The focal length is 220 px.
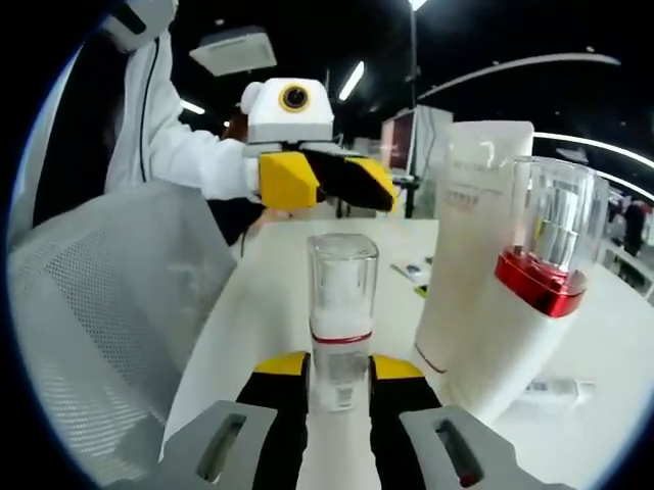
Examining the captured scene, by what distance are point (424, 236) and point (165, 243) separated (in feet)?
1.73

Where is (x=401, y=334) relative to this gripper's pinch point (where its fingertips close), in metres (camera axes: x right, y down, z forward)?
(0.050, 0.025, 0.077)

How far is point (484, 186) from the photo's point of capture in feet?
0.28

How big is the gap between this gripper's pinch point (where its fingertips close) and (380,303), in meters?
0.13

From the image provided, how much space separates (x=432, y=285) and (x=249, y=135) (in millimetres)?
183

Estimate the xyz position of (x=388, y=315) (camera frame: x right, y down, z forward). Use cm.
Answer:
(5.4, 6.8, 23.2)

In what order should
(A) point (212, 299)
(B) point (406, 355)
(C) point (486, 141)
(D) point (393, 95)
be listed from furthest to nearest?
(D) point (393, 95)
(A) point (212, 299)
(B) point (406, 355)
(C) point (486, 141)

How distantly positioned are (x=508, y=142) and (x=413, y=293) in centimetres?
23.2

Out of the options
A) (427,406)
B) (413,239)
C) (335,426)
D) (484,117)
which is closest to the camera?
(427,406)

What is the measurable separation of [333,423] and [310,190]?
0.480 ft

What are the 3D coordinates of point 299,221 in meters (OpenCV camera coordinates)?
(-0.116, -0.097, 0.605)

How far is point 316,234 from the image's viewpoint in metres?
0.49

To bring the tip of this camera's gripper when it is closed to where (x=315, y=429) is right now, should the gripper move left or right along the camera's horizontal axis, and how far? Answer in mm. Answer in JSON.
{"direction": "left", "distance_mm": 29}

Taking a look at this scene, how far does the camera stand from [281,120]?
14.9 centimetres

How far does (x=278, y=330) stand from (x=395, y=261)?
23.3 centimetres

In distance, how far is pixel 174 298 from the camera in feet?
0.67

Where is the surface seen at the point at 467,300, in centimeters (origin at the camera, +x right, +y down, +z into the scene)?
(6.9, 2.5, 10.1)

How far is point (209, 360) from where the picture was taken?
0.509ft

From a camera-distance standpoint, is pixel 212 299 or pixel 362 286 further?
pixel 212 299

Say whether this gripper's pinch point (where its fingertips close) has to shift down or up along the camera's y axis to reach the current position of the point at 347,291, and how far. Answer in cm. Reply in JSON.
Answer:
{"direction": "up", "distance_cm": 4.1}

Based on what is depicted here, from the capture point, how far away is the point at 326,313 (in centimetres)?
8.8

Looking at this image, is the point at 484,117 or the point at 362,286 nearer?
the point at 362,286

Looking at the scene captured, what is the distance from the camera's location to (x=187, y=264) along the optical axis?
244 millimetres

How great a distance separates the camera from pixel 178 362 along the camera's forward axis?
16.3cm

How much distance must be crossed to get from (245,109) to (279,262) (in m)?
0.25

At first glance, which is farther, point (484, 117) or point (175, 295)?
point (484, 117)

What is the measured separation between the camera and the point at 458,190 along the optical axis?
0.340ft
